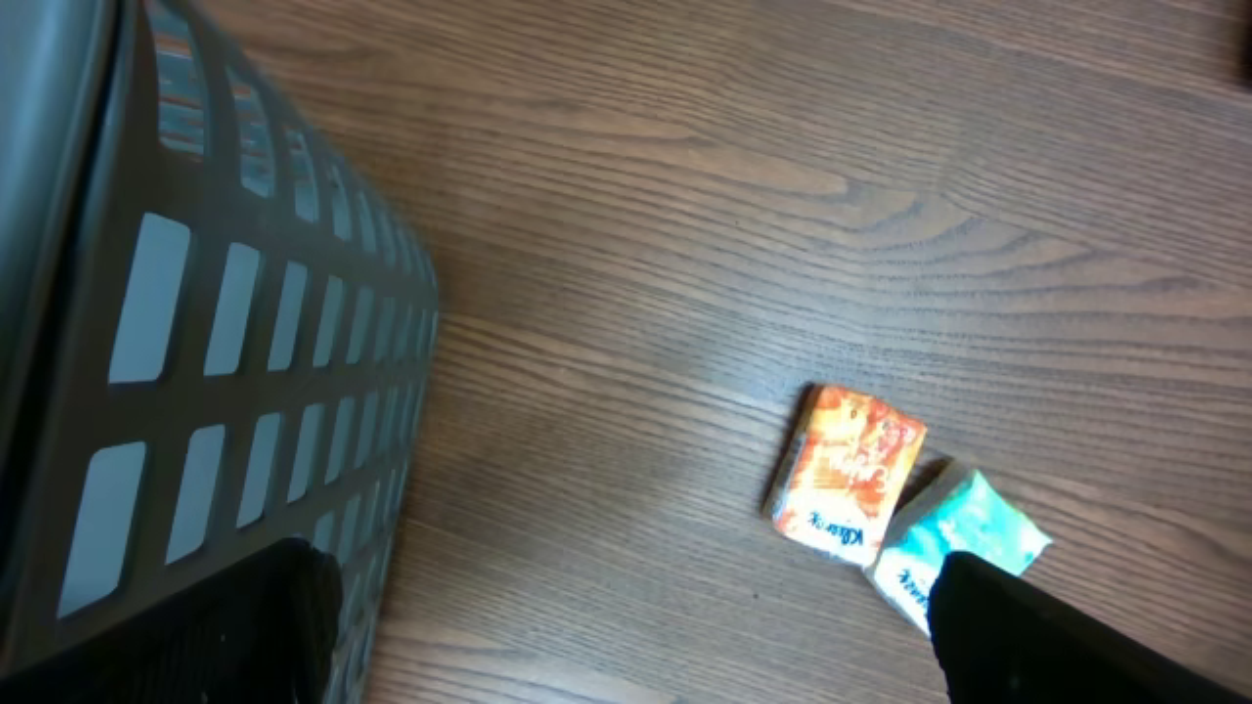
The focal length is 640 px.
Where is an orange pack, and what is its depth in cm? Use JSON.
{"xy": [849, 458], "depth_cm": 30.4}
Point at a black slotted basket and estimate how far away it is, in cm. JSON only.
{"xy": [216, 382], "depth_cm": 12.0}
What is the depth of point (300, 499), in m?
0.17
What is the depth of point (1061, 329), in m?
0.33
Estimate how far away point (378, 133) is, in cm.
33.8
